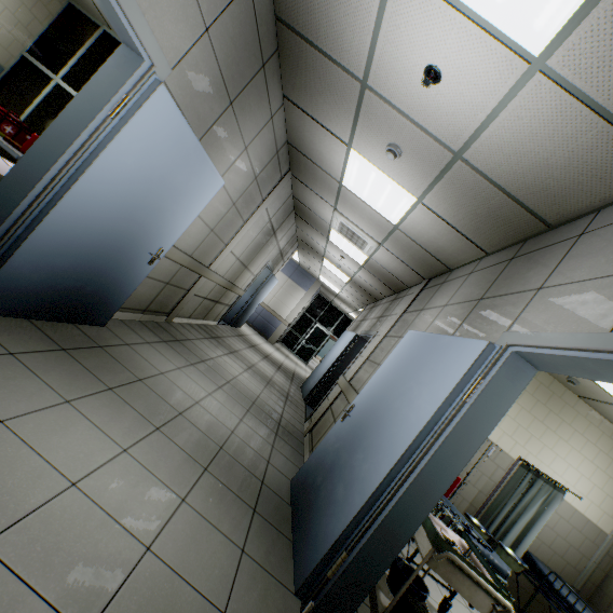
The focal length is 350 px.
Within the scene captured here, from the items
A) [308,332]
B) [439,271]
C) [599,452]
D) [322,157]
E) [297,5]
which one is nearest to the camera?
[297,5]

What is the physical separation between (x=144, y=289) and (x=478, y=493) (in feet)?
19.4

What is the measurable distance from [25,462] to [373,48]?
3394 millimetres

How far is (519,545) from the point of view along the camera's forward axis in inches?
180

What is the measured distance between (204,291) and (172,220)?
3.12m

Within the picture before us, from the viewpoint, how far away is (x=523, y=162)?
2.51 metres

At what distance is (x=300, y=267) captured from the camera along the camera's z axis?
14565 millimetres

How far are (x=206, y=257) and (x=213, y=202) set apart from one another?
48.5 inches

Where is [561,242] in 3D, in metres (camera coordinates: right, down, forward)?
(1.91, -0.48, 2.60)

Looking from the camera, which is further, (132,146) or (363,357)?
(363,357)

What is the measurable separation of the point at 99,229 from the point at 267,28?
2.26 meters

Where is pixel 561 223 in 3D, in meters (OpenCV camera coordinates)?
(2.04, -0.66, 2.78)

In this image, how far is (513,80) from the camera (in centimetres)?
207

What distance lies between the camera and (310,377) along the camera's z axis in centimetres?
930

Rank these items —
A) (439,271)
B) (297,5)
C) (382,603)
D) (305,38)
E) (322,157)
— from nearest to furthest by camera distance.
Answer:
(382,603) → (297,5) → (305,38) → (322,157) → (439,271)

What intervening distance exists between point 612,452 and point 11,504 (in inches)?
298

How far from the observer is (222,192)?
440 cm

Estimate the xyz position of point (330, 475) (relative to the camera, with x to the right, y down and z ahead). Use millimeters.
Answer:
(199, 1404, 2863)

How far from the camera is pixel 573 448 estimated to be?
5.58m

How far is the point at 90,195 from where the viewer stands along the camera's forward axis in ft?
8.12

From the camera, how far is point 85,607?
1.32 meters

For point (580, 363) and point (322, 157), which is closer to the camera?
point (580, 363)

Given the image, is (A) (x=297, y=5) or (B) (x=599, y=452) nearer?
(A) (x=297, y=5)
